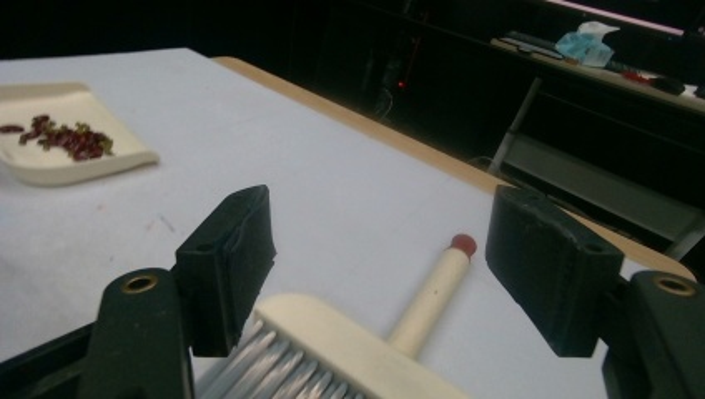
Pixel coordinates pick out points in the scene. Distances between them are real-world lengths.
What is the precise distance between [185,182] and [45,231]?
10.6 cm

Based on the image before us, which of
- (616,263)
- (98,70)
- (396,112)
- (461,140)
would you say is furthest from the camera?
(396,112)

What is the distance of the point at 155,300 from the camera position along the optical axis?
6.1 centimetres

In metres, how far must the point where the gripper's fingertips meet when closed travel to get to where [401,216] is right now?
0.24

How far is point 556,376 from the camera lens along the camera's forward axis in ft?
0.79

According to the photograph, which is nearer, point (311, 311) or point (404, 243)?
point (311, 311)

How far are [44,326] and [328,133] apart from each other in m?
0.34

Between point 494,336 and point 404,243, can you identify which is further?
point 404,243

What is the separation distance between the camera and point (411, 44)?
190.8 centimetres

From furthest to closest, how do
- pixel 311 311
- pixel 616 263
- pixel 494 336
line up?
pixel 494 336
pixel 311 311
pixel 616 263

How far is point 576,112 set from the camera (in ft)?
4.67

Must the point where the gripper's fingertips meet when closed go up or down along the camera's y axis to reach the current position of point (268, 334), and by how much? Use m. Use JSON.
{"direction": "down", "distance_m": 0.069}

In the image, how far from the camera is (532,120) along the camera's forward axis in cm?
152.4

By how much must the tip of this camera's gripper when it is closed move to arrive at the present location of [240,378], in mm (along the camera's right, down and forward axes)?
(-65, 84, 69)

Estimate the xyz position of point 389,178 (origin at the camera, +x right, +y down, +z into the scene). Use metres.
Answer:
(0.043, -0.023, 0.409)

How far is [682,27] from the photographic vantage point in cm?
116.6

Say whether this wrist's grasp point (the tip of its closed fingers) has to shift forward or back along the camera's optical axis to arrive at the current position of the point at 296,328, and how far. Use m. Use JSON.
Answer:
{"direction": "forward", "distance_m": 0.088}

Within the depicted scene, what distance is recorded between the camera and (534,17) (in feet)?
5.03

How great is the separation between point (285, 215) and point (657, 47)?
67.12 inches

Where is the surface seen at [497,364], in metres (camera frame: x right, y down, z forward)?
(0.097, 0.110, 0.238)

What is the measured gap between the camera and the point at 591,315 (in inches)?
2.74

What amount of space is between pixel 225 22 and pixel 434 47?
3.366ft

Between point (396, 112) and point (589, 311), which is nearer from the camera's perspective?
point (589, 311)

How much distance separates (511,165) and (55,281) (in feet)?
5.59

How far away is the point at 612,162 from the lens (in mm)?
1417

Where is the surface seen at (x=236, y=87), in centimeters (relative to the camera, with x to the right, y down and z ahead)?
(-16.9, -16.5, 53.0)

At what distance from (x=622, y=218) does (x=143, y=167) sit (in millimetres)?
1811
